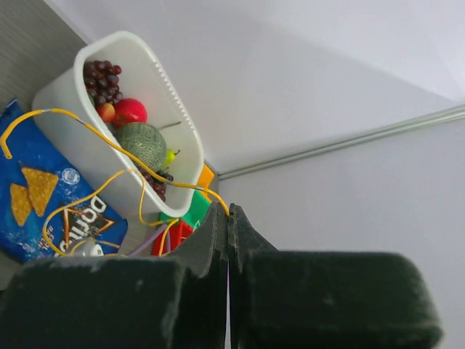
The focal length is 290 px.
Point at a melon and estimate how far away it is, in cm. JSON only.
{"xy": [139, 138], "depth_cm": 56.8}
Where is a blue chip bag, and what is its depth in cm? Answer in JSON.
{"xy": [39, 182], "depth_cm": 44.2}
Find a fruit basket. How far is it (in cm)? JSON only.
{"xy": [144, 81], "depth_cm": 64.5}
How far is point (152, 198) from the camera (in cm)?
49.6
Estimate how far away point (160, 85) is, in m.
0.65
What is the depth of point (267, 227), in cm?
103.6
